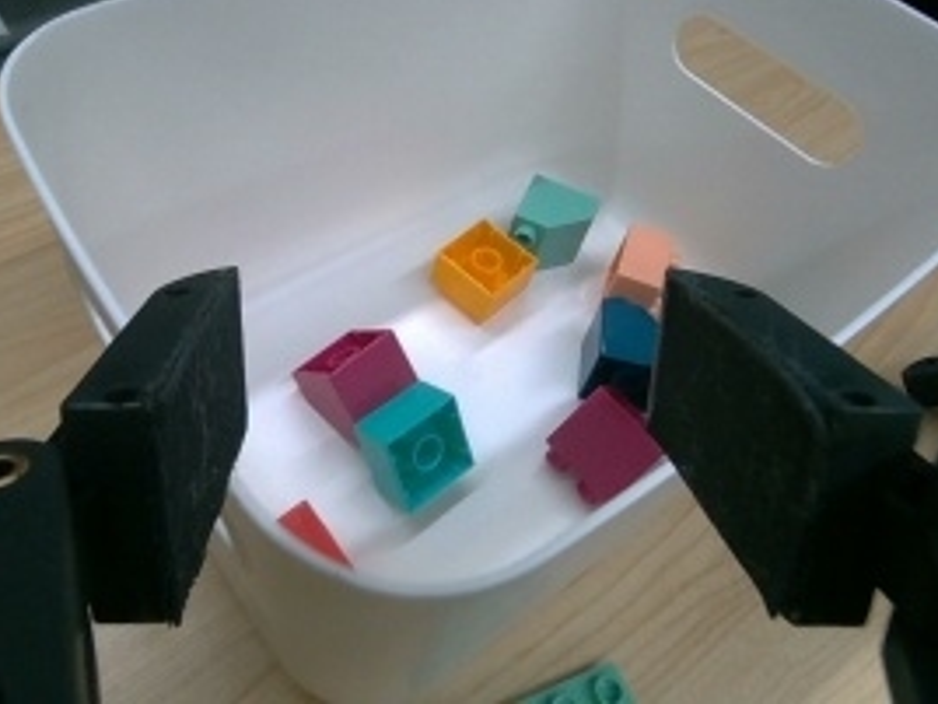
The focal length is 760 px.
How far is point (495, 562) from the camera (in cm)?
26.4
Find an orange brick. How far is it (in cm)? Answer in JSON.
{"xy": [481, 264], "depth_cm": 32.9}
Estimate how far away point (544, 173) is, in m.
0.38
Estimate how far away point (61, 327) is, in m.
0.31
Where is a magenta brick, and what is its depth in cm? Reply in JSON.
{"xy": [358, 380], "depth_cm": 27.0}
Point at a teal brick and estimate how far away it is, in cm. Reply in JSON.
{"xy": [414, 446], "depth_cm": 25.7}
